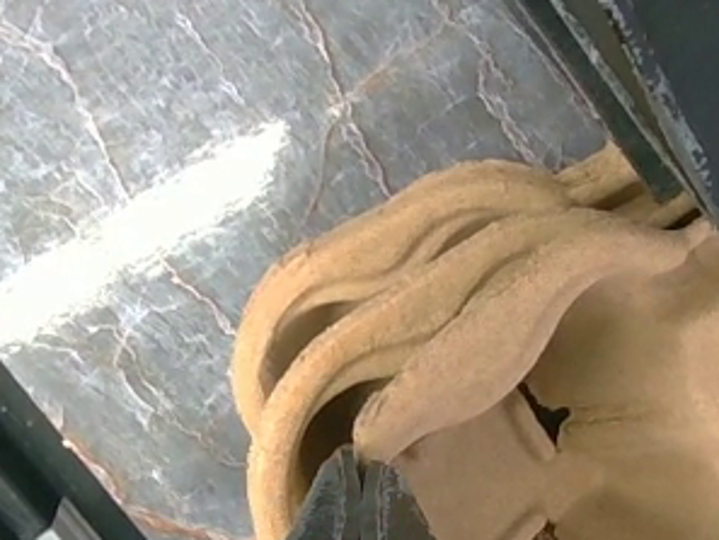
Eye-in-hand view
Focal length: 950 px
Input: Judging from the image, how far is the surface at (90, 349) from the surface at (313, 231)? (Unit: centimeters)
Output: About 8.3 cm
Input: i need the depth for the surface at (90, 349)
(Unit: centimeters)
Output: About 30.8 cm
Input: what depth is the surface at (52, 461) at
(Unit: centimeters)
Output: About 33.5 cm
